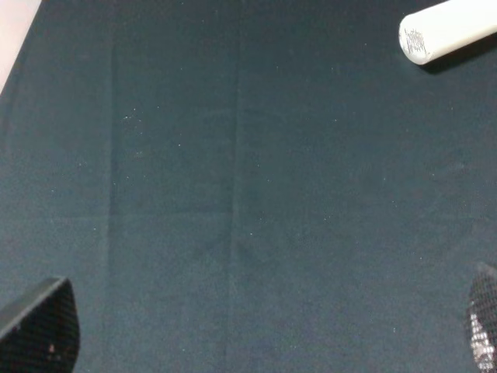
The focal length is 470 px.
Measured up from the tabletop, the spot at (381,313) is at 0.0 centimetres.
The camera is 35.3 centimetres above the tabletop.
